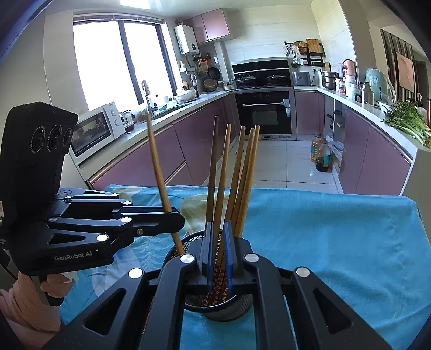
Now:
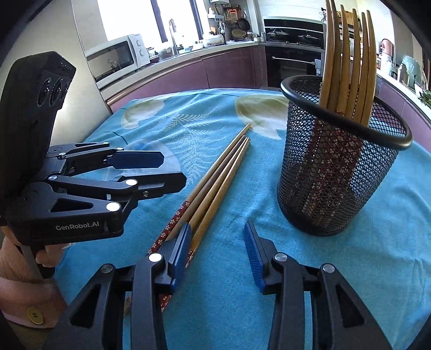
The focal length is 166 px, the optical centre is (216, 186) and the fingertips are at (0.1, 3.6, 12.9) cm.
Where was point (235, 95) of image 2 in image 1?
[182, 198]
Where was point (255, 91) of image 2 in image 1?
[198, 189]
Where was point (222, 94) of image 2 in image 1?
[173, 196]
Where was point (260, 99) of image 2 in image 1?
[199, 202]
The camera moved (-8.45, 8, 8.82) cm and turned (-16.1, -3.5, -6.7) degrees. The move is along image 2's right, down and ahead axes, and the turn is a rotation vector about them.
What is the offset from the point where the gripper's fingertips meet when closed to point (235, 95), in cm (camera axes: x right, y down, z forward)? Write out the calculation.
Same point in image 1: (182, 198)
Lens distortion: too large to triangulate
Depth by eye ≈ 26.7 cm
Right of the camera ≈ 3.5 cm
Down from the camera ≈ -16.4 cm
Offset = (right, down, depth) - fingertips = (3.5, -16.4, 26.7) - (0.1, 3.6, 12.9) = (3.4, -20.0, 13.8) cm
Between the fingers? no
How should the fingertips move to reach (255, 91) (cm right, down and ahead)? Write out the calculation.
Same point in image 1: (198, 189)
Lens distortion: too large to triangulate
Depth by eye ≈ 26.5 cm
Right of the camera ≈ 7.2 cm
Down from the camera ≈ -17.5 cm
Offset = (right, down, depth) - fingertips = (7.2, -17.5, 26.5) - (0.1, 3.6, 12.9) = (7.1, -21.1, 13.6) cm
Between the fingers? no
